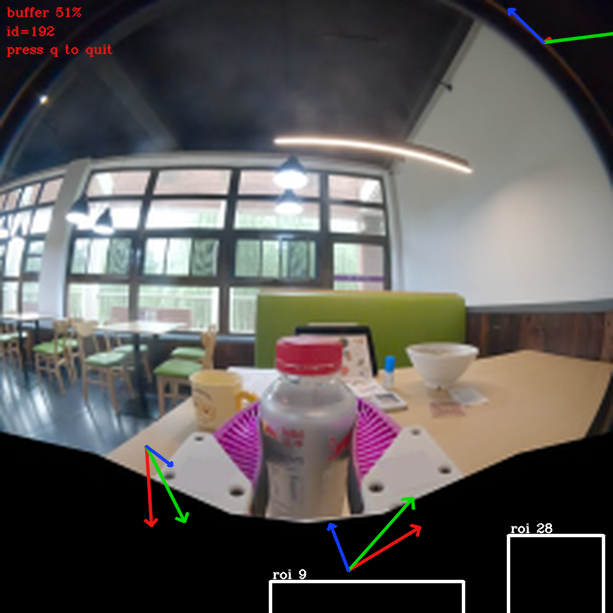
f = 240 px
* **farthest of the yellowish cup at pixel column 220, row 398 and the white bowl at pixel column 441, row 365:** white bowl
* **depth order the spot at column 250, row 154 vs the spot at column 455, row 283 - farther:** spot at column 250, row 154
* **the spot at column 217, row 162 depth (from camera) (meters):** 2.89
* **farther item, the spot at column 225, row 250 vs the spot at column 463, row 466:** spot at column 225, row 250
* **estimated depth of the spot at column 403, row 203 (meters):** 2.82
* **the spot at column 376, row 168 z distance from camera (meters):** 3.10
